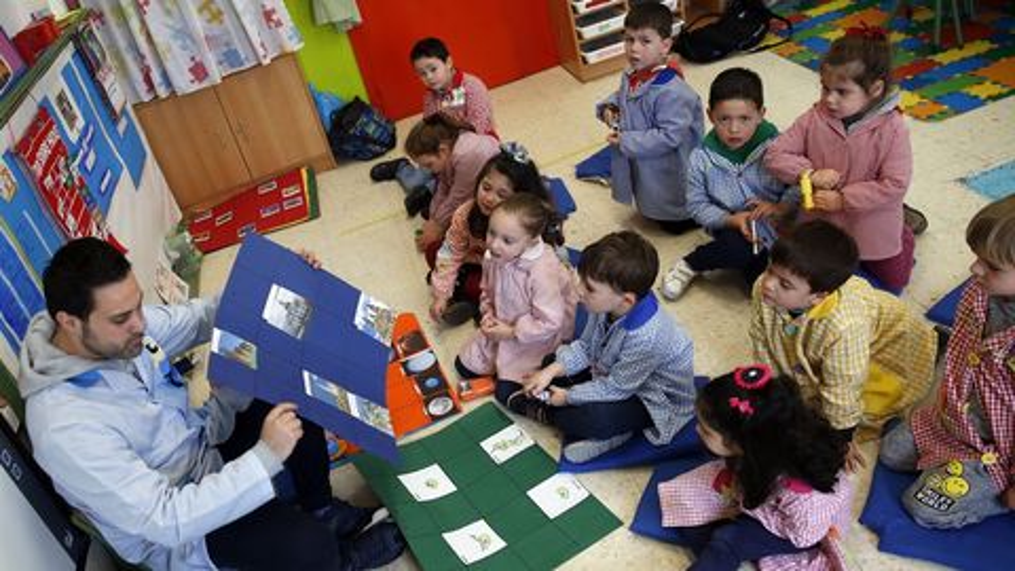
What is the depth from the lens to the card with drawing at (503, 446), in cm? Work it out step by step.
Edges: (487, 455), (526, 431)
Actual span across the line of sight ~ 14.7 cm
Apparent span = sqrt((526 - 487)**2 + (455 - 431)**2) = 46 px
Focal length ~ 730 px
Depth = focal length * actual span / apparent span = 730 * 14.7 / 46 = 233.3 cm
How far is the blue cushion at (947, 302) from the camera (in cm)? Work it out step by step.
Edges: (970, 279), (929, 320)
Actual span across the line of sight ~ 19.6 cm
Apparent span = sqrt((970 - 929)**2 + (320 - 279)**2) = 58 px
Depth = focal length * actual span / apparent span = 730 * 19.6 / 58 = 246.7 cm
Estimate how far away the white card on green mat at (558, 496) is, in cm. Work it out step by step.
Edges: (538, 507), (578, 481)
Actual span across the line of sight ~ 14.4 cm
Apparent span = sqrt((578 - 538)**2 + (507 - 481)**2) = 48 px
Depth = focal length * actual span / apparent span = 730 * 14.4 / 48 = 219.0 cm
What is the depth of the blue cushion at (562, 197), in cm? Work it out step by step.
Edges: (547, 176), (568, 218)
Actual span across the line of sight ~ 22.5 cm
Apparent span = sqrt((568 - 547)**2 + (218 - 176)**2) = 47 px
Depth = focal length * actual span / apparent span = 730 * 22.5 / 47 = 349.5 cm
